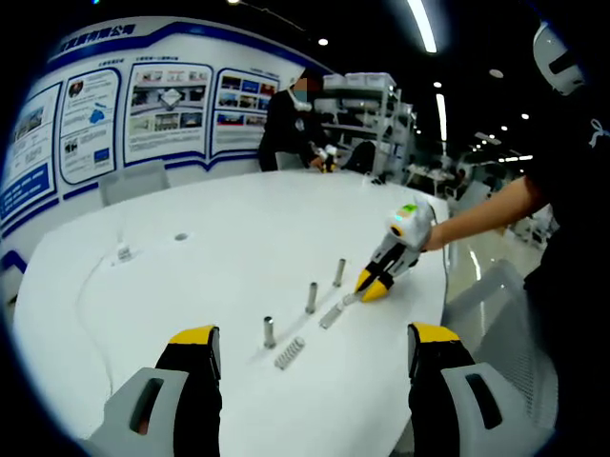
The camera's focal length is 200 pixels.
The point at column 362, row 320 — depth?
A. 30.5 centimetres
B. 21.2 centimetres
A
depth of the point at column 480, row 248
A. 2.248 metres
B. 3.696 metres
A
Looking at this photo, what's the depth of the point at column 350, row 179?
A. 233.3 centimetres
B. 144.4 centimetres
B
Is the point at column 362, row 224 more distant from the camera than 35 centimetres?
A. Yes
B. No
A
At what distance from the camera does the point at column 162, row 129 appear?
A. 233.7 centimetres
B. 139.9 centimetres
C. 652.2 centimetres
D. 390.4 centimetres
B
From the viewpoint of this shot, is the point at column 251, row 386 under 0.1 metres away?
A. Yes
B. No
B
